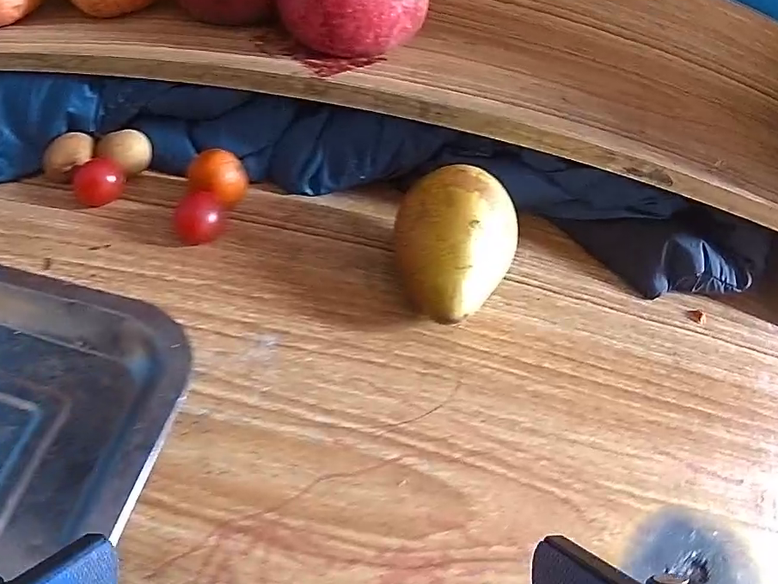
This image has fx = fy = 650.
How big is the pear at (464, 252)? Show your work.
Physical span ≈ 5.3 cm
Endpoints: (406, 194), (497, 285)
Span in the image = √((497 - 406)² + (285 - 194)²) = 129 px
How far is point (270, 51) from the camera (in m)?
0.28
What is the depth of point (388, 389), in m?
0.24
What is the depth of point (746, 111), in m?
0.30
